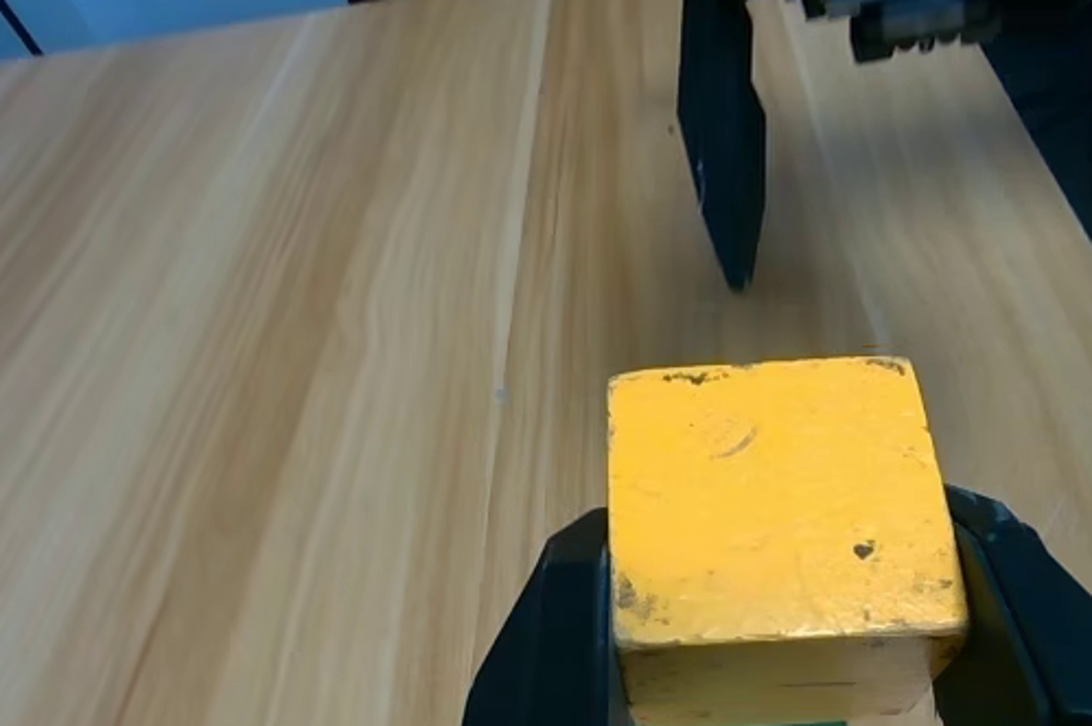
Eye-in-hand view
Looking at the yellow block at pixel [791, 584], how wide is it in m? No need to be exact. about 0.04 metres
